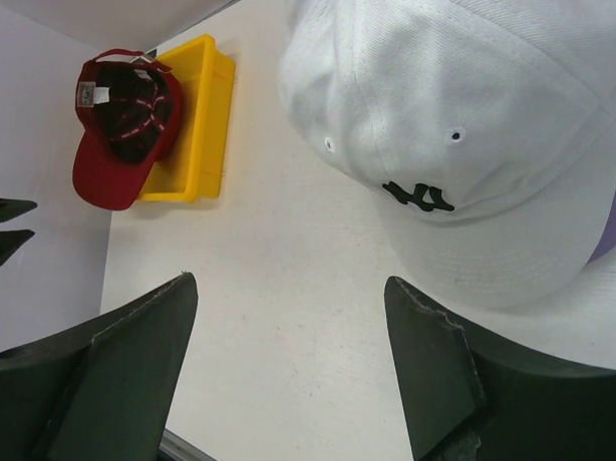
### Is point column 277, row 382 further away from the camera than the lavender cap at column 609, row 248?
yep

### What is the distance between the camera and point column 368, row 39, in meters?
0.143 meters

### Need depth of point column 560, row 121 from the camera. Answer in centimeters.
15.1 centimeters

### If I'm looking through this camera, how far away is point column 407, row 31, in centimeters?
13.6 centimeters

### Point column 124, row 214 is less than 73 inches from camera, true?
yep

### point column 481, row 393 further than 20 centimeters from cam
nope

